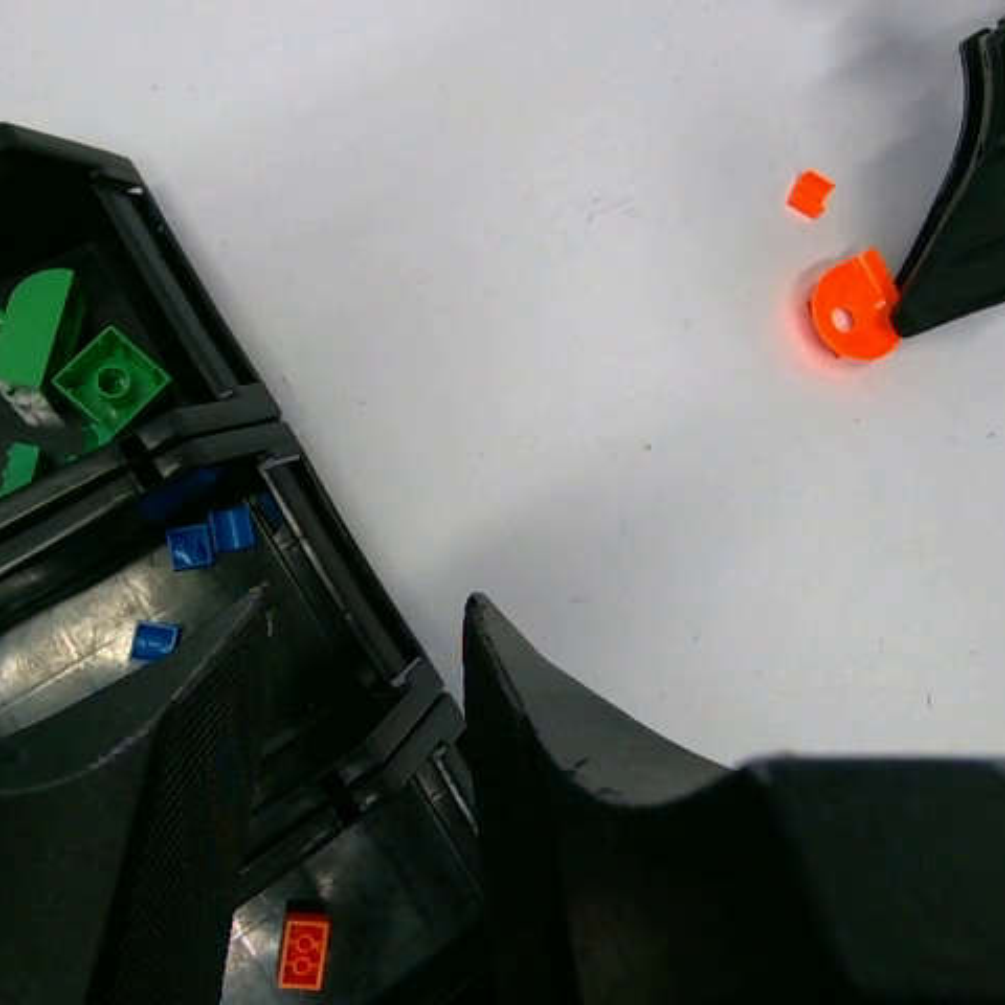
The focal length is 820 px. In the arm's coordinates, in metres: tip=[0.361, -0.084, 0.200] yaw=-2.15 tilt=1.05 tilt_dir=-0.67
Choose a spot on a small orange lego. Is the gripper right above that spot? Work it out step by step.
Small orange lego: pixel (304, 943)
Where the gripper would land: (316, 624)
Error right in the image ≈ -0.002 m
Error up in the image ≈ -0.119 m
Image right, in the arm's axes = (cos(yaw), sin(yaw)) = (cos(-2.15), sin(-2.15)) = (-0.547, -0.837)
Image up, in the arm's axes = (-sin(yaw), cos(yaw)) = (0.837, -0.547)
Move = error right * image right + error up * image up = -0.002 * (-0.547, -0.837) + (-0.119) * (0.837, -0.547) = (-0.099, 0.067) m
New position = tip + move = (0.361, -0.084) + (-0.099, 0.067) = (0.262, -0.017) m
Length of the move = sqrt((-0.099)^2 + 0.067^2) = 0.120 m
Lined up (within 0.02 m)? 0.120 >= 0.02, so no
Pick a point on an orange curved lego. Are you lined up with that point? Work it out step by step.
Orange curved lego: pixel (853, 298)
Where the gripper would land: (316, 624)
Error right in the image ≈ 0.243 m
Error up in the image ≈ 0.153 m
Image right, in the arm's axes = (cos(yaw), sin(yaw)) = (cos(-2.15), sin(-2.15)) = (-0.547, -0.837)
Image up, in the arm's axes = (-sin(yaw), cos(yaw)) = (0.837, -0.547)
Move = error right * image right + error up * image up = 0.243 * (-0.547, -0.837) + 0.153 * (0.837, -0.547) = (-0.005, -0.287) m
New position = tip + move = (0.361, -0.084) + (-0.005, -0.287) = (0.356, -0.371) m
Length of the move = sqrt((-0.005)^2 + (-0.287)^2) = 0.287 m
Lined up (within 0.02 m)? 0.287 >= 0.02, so no
